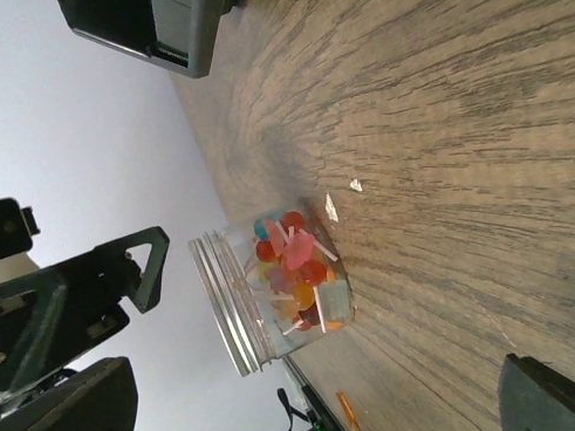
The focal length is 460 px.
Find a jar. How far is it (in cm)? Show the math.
Pixel: (271, 271)
Endpoints: (251, 218), (299, 347)
Size in pixels = sqrt((299 - 251)^2 + (347 - 218)^2) = 138 px
Actual size: about 7.6 cm
Distance = focal length * actual size / size in pixels = 460 * 7.6 / 138 = 25.3 cm
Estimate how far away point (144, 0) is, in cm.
22.7
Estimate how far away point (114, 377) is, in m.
0.086
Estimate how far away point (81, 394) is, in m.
0.075
